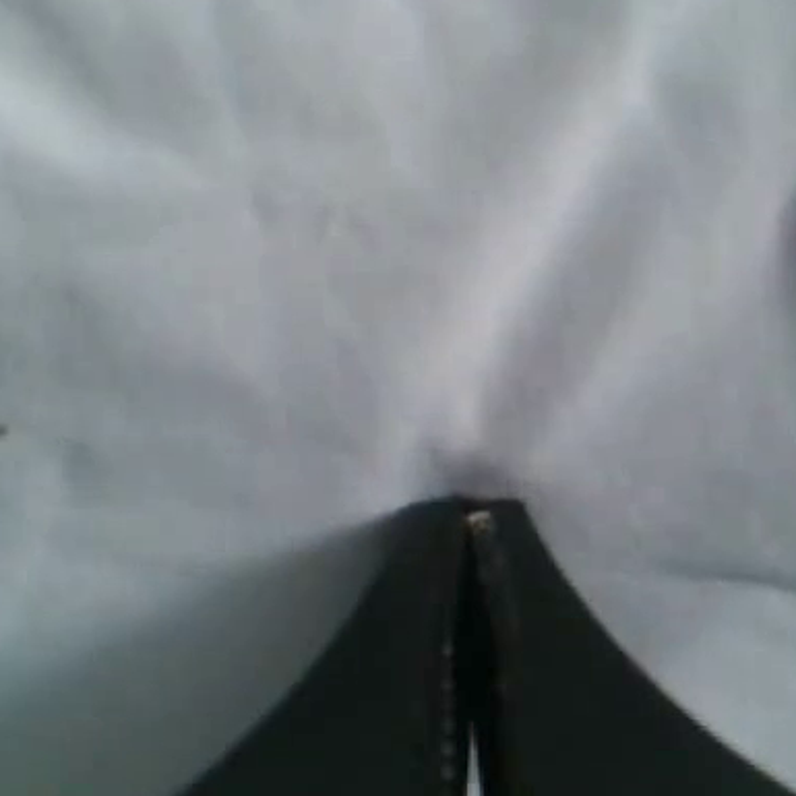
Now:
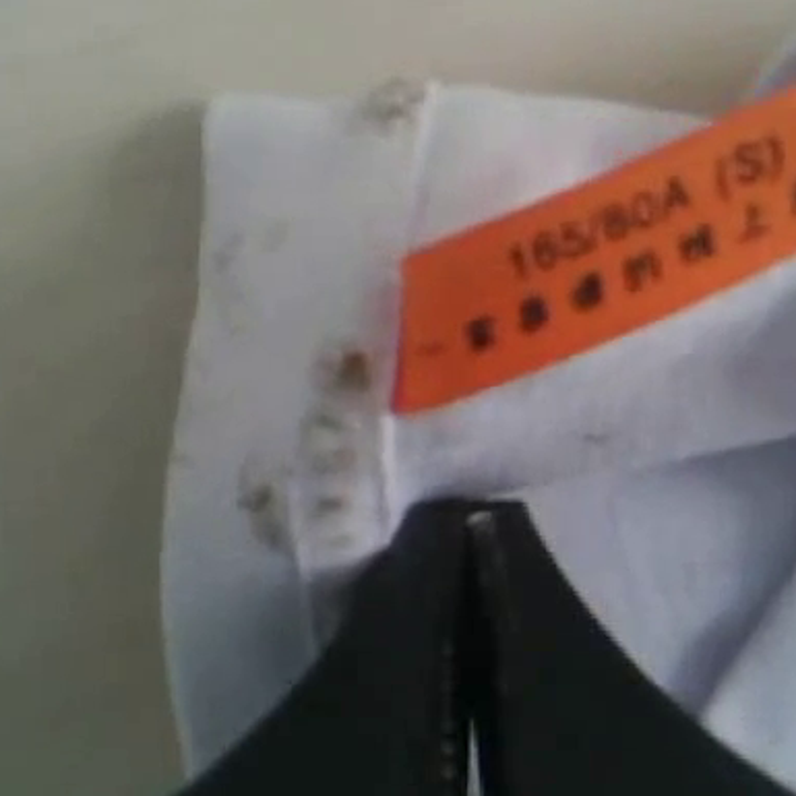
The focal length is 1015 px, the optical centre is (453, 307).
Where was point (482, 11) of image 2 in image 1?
out of view
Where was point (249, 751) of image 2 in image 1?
on the gripper
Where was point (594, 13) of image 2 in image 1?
out of view
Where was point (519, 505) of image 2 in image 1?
on the gripper
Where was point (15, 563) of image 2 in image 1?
out of view
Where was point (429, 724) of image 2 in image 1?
on the gripper
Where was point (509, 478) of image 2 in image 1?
moved
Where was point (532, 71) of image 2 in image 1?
out of view
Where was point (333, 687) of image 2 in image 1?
on the gripper
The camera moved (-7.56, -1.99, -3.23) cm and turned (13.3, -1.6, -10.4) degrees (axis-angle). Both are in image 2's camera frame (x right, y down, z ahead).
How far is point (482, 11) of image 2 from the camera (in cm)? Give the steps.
In image 1: out of view, so can't triangulate
Estimated depth ≈ 12.3 cm
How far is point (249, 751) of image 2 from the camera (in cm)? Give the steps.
In image 1: it moves with the camera, so can't triangulate
Estimated depth ≈ 7.0 cm
